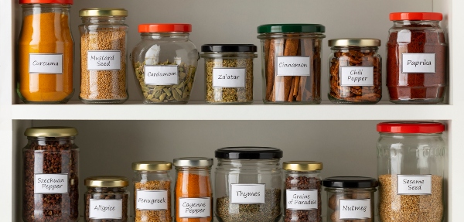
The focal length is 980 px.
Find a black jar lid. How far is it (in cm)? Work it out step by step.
Location: (248, 152)
Opposite edges: (214, 152), (282, 152)
Apparent size = 282 − 214 = 68 px
True size ≈ 8.3 cm
Depth = focal length × true size / apparent size = 980 × 8.3 / 68 = 119.6 cm
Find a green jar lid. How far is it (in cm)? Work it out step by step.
Location: (291, 28)
Opposite edges: (257, 29), (325, 28)
Apparent size = √((325 − 257)² + (29 − 28)²) = 68 px
True size ≈ 8.1 cm
Depth = focal length × true size / apparent size = 980 × 8.1 / 68 = 116.7 cm
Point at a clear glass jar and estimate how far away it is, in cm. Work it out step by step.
Location: (103, 56)
Opposite edges: (103, 8), (104, 103)
Apparent size = √((104 − 103)² + (103 − 8)²) = 95 px
True size ≈ 11.5 cm
Depth = focal length × true size / apparent size = 980 × 11.5 / 95 = 118.6 cm
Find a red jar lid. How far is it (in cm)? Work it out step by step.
Location: (411, 127)
Opposite edges: (377, 127), (444, 127)
Apparent size = 444 − 377 = 67 px
True size ≈ 8.1 cm
Depth = focal length × true size / apparent size = 980 × 8.1 / 67 = 118.5 cm
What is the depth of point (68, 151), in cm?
119.4
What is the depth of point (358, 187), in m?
1.179
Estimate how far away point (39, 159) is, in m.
1.182
